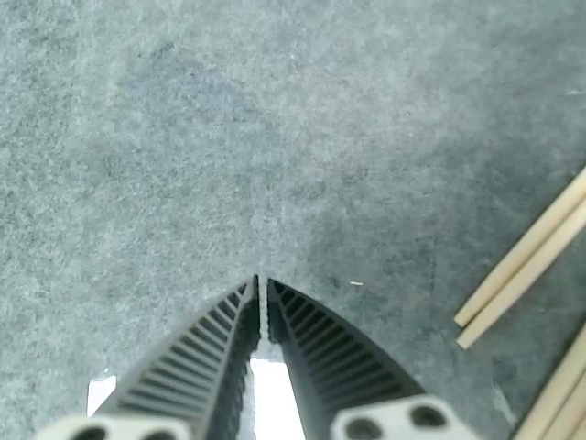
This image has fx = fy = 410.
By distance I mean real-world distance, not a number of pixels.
* **straight-line distance the spot at (166, 210) to the spot at (107, 336):** 6.0 cm
* **deeper of the spot at (24, 190) and the spot at (559, 86):** the spot at (24, 190)
* **the spot at (473, 240) distance to camera:** 14.4 cm
* **the spot at (107, 336) distance to camera:** 17.8 cm
* **the spot at (366, 205) depth (from camera):** 15.5 cm
* **camera range to the spot at (265, 412):** 15.7 cm
* **the spot at (166, 210) camera depth:** 17.7 cm
